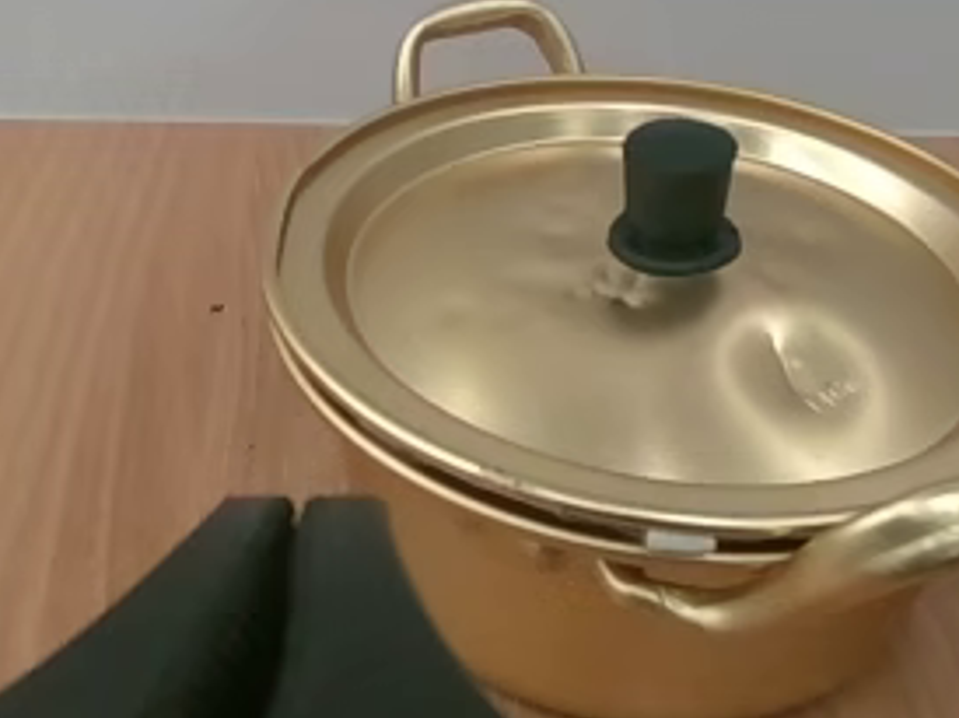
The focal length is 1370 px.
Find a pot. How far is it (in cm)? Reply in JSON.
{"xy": [687, 576], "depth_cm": 22.6}
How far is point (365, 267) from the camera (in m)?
0.292
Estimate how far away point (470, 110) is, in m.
0.344
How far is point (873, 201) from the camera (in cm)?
32.4
